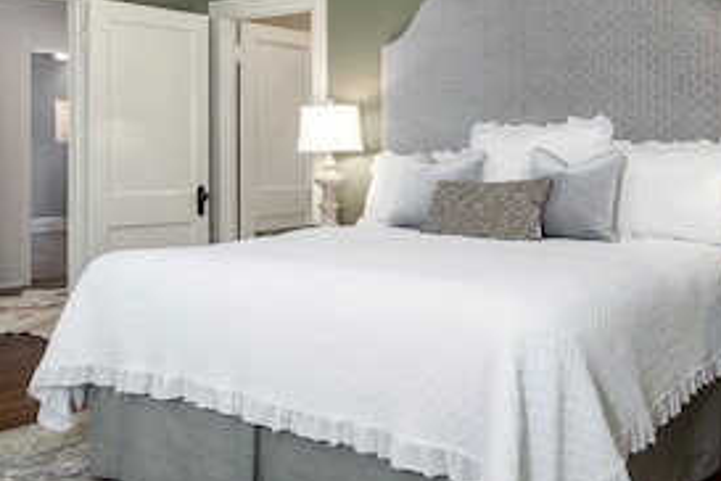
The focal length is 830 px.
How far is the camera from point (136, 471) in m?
2.90

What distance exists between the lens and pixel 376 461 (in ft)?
7.42

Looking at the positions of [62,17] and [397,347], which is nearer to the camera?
[397,347]

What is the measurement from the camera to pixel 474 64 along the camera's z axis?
4.28 meters

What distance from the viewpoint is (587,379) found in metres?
1.95

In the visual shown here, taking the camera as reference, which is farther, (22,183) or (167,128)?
(22,183)

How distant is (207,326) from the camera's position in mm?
2596

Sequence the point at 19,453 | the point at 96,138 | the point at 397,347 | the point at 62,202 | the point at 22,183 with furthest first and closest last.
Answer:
1. the point at 62,202
2. the point at 22,183
3. the point at 96,138
4. the point at 19,453
5. the point at 397,347

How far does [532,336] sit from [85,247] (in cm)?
353

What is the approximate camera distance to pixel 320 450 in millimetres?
2390

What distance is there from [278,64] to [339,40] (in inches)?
36.6

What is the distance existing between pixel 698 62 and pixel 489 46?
1084mm

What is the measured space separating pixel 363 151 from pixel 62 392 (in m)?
2.40

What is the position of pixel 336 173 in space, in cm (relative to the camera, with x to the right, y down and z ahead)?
(-12, -40, 475)

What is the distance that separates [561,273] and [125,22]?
3.52 m

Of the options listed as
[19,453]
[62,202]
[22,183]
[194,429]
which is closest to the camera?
[194,429]

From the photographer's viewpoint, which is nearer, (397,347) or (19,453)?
(397,347)

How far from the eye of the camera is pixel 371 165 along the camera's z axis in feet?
16.1

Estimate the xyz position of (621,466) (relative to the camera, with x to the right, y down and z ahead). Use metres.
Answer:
(0.61, 0.51, 1.95)

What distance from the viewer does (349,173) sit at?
502cm

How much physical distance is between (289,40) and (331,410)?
4.02 m

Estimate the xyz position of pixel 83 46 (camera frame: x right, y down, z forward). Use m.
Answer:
(-1.58, -1.13, 4.84)

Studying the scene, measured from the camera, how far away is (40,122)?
9.41 meters
